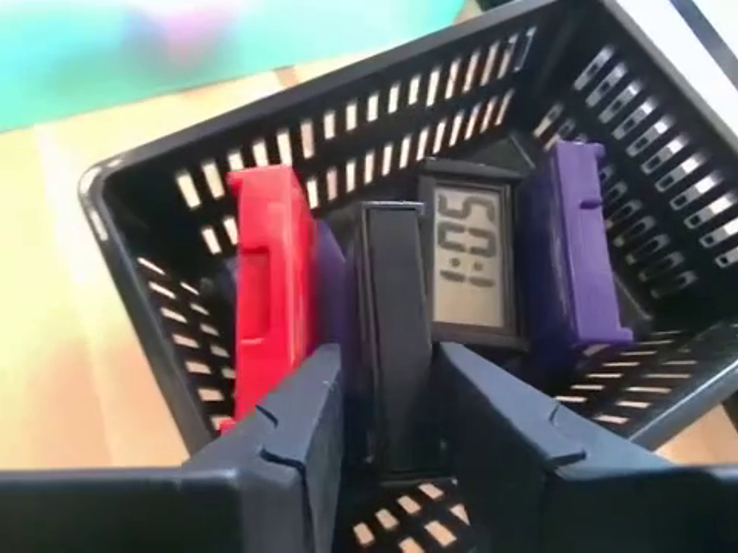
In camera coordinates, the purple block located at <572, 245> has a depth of 0.136 m.
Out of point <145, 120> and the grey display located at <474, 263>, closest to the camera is the grey display located at <474, 263>.
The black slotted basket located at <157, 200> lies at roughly 0.122 m from the camera.
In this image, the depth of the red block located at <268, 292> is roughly 0.101 m.
